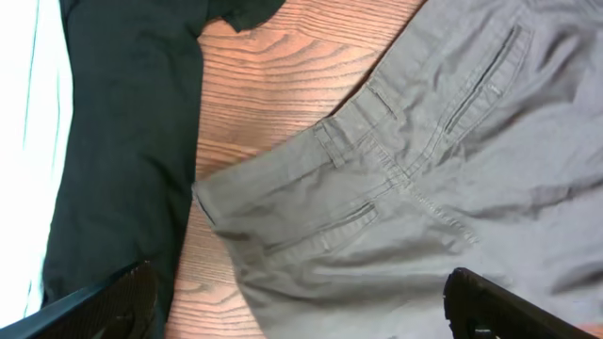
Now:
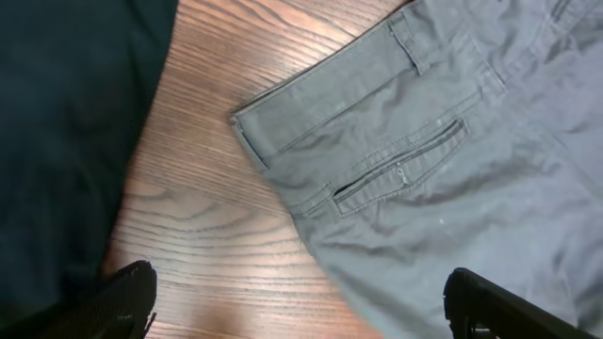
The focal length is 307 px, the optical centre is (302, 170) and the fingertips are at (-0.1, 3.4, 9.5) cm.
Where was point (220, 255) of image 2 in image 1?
[245, 328]
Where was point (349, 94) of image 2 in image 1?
[282, 178]
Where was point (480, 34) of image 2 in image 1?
[384, 141]
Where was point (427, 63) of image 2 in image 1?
[342, 160]
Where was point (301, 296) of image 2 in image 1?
out of view
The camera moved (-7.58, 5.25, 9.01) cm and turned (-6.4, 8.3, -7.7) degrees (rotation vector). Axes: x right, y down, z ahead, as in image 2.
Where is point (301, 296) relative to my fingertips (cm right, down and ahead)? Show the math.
In image 1: out of view, so can't triangulate
Estimated depth ~ 28.5 cm
Right of the camera = (x - centre x) * depth / focal length = (301 - 302) * 28.5 / 307 = -0.1 cm
Down from the camera = (y - centre y) * depth / focal length = (296 - 170) * 28.5 / 307 = 11.7 cm
Offset = (right, down, depth) - fingertips = (-0.1, 11.7, 28.5) - (-0.1, 3.4, 9.5) = (0.0, 8.3, 19.0) cm
Between the fingers? no
